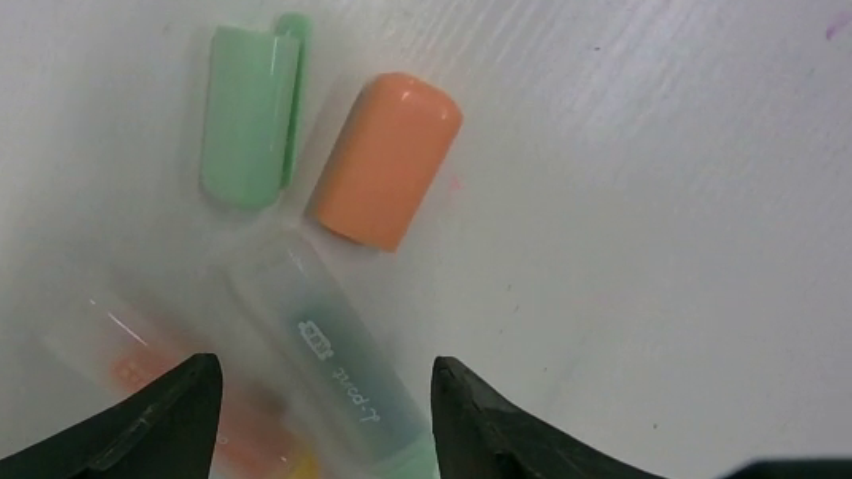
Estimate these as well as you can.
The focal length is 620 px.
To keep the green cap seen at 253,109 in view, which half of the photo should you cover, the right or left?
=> Right
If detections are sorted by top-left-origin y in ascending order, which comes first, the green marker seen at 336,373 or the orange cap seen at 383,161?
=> The orange cap
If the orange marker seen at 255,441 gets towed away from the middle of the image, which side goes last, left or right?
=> Right
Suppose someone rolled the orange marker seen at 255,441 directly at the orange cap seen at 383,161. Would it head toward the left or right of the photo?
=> Right
